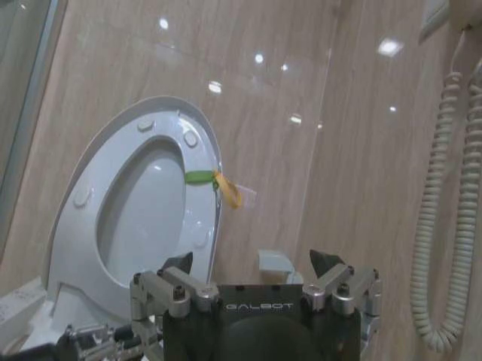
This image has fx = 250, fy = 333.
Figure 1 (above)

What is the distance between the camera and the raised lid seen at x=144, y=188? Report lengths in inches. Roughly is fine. Roughly 26in.
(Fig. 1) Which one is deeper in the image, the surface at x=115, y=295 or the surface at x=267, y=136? I'd go with the surface at x=267, y=136.
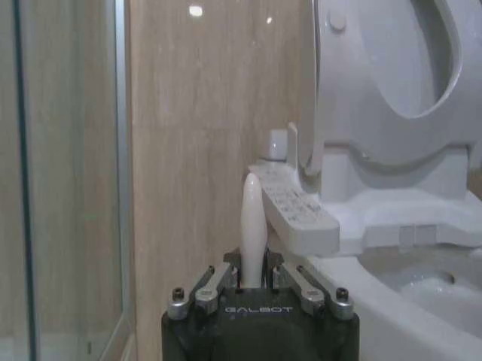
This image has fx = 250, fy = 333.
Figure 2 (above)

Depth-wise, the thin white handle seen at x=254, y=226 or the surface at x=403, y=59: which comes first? The closer one is the thin white handle seen at x=254, y=226.
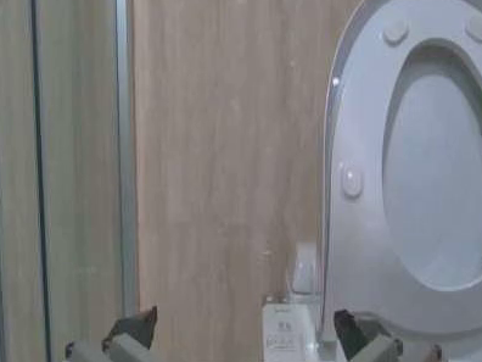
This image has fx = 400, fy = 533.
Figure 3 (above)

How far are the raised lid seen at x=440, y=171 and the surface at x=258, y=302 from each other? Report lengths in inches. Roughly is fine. ~17in
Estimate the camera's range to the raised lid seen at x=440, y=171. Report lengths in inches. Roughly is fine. Its depth is about 26in.
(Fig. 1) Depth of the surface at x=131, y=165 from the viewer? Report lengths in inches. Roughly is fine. 26in.
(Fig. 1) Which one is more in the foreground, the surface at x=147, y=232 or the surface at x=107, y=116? That would be the surface at x=147, y=232.
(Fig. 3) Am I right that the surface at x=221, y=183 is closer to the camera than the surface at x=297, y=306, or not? nope
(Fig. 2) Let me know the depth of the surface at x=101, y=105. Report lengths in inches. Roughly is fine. The surface at x=101, y=105 sits about 23in away.
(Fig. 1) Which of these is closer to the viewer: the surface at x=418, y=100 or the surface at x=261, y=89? Going with the surface at x=418, y=100.
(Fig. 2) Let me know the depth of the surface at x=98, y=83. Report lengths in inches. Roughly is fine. It's 22in away.
